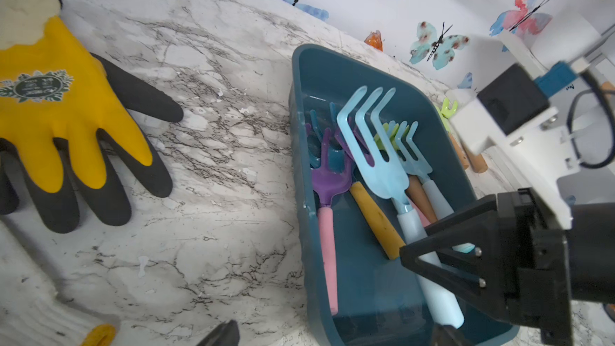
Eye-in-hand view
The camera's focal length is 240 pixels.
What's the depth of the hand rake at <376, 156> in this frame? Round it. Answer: around 0.26 m
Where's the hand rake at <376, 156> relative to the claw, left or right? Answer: right
